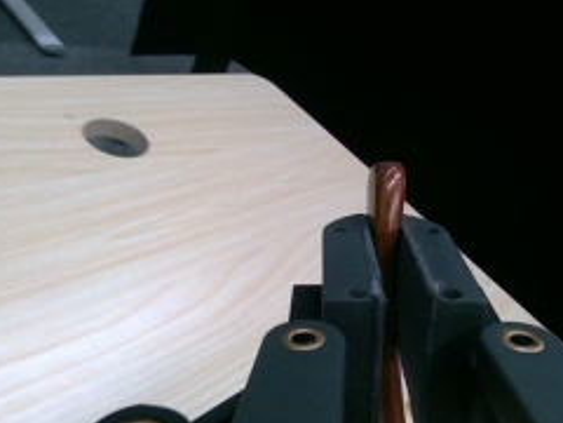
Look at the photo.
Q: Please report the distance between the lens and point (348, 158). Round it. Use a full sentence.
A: Measured from the camera, point (348, 158) is 56 centimeters away.
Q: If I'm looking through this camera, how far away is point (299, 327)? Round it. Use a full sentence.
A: Point (299, 327) sits 7 centimeters from the camera.
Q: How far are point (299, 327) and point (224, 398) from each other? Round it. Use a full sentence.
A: The straight-line distance between point (299, 327) and point (224, 398) is 23 centimeters.
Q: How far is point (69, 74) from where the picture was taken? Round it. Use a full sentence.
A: In this image, the depth of point (69, 74) is roughly 171 centimeters.
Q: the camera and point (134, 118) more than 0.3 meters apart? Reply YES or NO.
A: YES
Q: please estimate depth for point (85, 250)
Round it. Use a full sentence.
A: The camera is separated from point (85, 250) by 32 centimeters.
